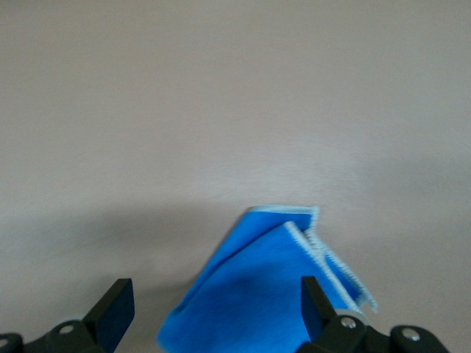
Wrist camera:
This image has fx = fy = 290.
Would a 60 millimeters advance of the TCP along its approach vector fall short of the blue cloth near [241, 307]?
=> no
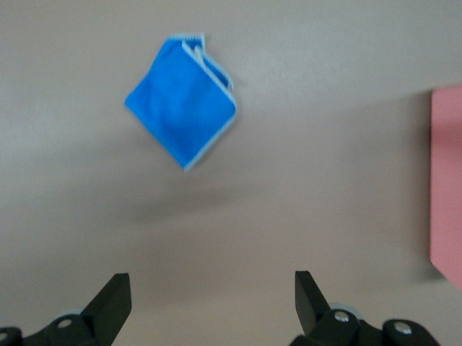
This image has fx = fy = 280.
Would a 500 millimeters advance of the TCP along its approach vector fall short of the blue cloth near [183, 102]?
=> no
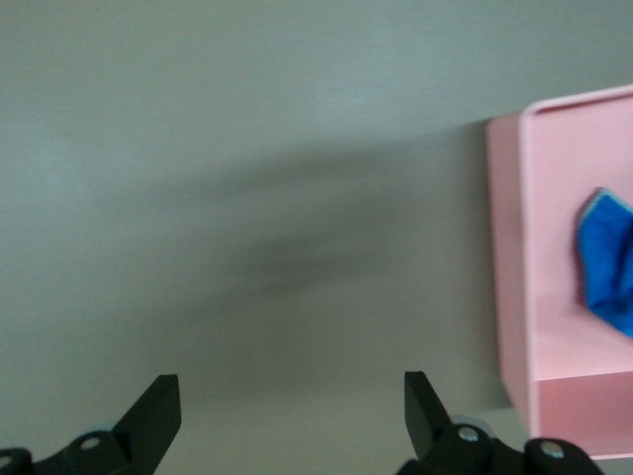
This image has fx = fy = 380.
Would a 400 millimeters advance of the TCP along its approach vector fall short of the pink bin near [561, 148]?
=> no
